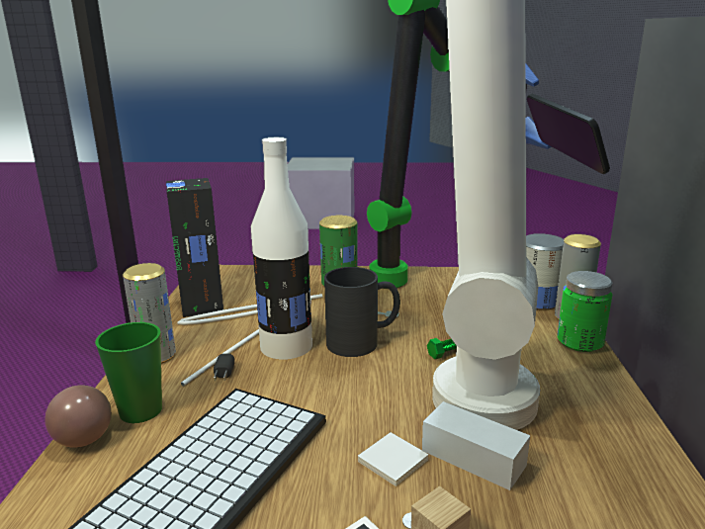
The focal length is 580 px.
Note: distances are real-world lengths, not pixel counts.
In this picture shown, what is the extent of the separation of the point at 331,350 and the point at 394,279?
9.44 inches

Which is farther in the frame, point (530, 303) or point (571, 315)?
point (571, 315)

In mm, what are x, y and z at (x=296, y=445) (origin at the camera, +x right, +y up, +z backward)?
(-61, -195, -634)

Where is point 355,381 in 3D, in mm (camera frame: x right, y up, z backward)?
(4, -154, -773)

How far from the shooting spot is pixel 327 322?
0.832 m

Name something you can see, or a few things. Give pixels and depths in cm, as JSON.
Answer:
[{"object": "tile", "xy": [393, 459], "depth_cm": 62.1}, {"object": "charger", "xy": [223, 366], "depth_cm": 77.5}, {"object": "bottle", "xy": [281, 262], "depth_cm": 77.1}, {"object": "can", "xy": [337, 243], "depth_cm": 100.2}]

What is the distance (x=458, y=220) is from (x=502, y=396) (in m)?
0.214

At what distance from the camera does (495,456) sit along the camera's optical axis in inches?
23.02

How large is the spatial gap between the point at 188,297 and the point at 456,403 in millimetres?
479

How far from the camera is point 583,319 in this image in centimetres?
81.0

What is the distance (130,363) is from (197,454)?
0.129 meters

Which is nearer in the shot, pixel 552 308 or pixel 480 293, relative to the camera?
pixel 480 293

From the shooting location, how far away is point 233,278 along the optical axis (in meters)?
1.097

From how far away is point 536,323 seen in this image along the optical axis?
915 millimetres

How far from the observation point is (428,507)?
0.519 m

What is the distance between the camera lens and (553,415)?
69.8 centimetres

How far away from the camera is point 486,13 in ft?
1.749

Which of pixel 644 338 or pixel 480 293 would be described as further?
pixel 644 338
